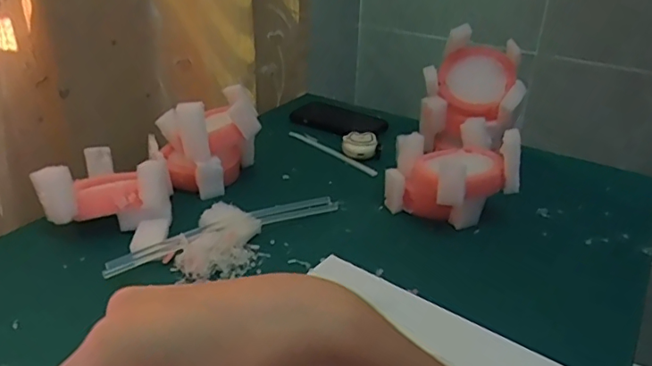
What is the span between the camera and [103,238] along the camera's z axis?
22.07 inches

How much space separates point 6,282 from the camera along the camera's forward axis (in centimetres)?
50.2

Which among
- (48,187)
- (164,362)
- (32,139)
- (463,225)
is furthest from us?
(32,139)

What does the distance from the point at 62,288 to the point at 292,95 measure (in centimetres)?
64.1

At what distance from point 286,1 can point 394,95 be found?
15.71 inches

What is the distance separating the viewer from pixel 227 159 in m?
0.67

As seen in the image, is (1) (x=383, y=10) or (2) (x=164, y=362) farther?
(1) (x=383, y=10)

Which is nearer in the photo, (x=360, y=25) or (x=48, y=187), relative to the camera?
(x=48, y=187)

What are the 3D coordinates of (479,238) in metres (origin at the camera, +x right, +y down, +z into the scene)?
(0.175, 0.064, 0.604)

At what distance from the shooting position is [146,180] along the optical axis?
56.2 centimetres

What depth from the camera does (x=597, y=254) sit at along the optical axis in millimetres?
591

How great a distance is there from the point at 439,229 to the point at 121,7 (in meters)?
0.52

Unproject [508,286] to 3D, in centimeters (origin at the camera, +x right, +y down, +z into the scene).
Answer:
(21.7, 12.3, 62.7)

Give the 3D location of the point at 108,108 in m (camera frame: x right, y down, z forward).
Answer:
(-0.312, -0.107, 0.759)

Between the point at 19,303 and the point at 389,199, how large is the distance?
39.6cm

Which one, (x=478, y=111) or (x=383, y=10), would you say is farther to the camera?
(x=383, y=10)

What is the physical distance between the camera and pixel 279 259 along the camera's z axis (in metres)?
0.55

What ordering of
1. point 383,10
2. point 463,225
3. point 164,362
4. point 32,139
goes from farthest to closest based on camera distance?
point 383,10 > point 32,139 > point 463,225 > point 164,362

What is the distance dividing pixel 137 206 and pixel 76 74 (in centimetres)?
26.2

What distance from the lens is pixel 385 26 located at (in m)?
1.21

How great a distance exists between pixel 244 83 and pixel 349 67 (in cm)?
49.6

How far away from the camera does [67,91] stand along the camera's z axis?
70.3cm

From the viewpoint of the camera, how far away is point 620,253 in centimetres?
58.7
